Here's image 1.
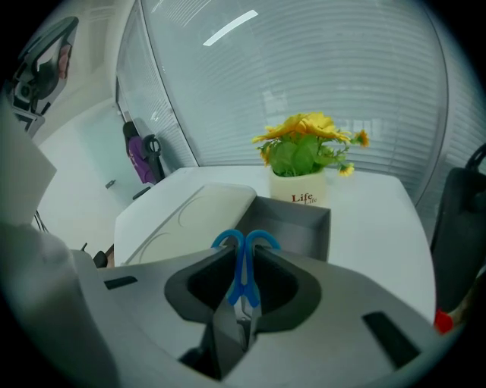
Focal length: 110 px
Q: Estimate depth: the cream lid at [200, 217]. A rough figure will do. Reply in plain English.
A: That's 18 cm.
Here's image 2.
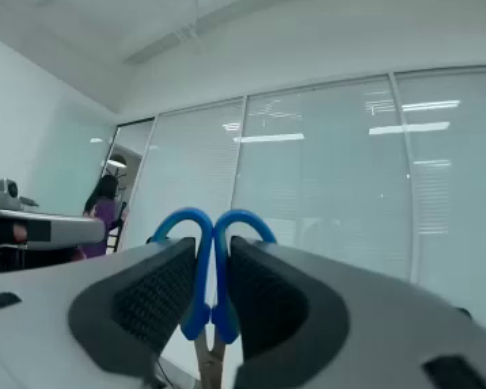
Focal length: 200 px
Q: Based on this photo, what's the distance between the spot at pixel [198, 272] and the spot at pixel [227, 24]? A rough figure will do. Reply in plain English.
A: Approximately 248 cm.
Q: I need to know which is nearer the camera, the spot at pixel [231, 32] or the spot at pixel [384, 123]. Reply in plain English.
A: It looks like the spot at pixel [384, 123] is nearer.
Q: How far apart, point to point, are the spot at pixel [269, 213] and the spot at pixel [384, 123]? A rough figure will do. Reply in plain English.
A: 85 cm
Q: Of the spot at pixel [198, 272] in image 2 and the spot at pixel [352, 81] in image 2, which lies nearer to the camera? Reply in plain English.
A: The spot at pixel [198, 272] in image 2 is closest.
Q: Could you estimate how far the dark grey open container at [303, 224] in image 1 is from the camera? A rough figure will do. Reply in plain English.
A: The camera is 17 cm from the dark grey open container at [303, 224] in image 1.
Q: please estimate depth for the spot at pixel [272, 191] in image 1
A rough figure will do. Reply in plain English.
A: The spot at pixel [272, 191] in image 1 sits about 22 cm away.
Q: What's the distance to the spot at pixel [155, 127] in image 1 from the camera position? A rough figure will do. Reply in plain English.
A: I'd estimate 70 cm.
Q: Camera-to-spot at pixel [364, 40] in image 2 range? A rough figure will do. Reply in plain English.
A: 112 cm, roughly.
